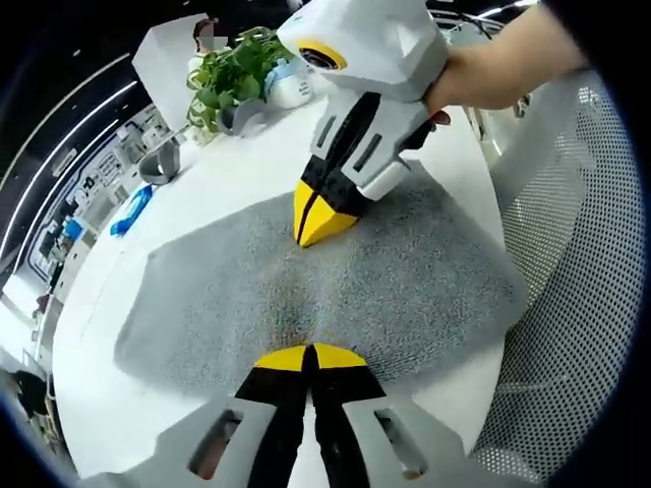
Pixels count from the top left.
Taking the spot at pixel (358, 96) as the reference, how far behind it is the spot at pixel (311, 113) in depth, in meters?
Answer:
0.312 metres
Taking the spot at pixel (403, 211) as the reference, how far behind it is the spot at pixel (274, 68) in depth, in meters?
Answer:
0.258 metres
Taking the spot at pixel (173, 385) as the reference, how far behind it is the spot at pixel (225, 172) in depth, in meters?
Answer:
0.222 metres
Now find how far the spot at pixel (358, 96) is from the spot at pixel (253, 353). (Unit: meters)
Answer:
0.186 metres
From where this photo was taken, how far away is the spot at pixel (253, 353), in meters?
Answer:
0.128 metres
Calculate the distance from the spot at pixel (311, 113) to the spot at pixel (225, 172). (Unit: meters)
Answer:
0.245 metres
What is the Euclidean distance between the spot at pixel (403, 211) and the spot at pixel (173, 385), in meters?
Answer:
0.248 metres
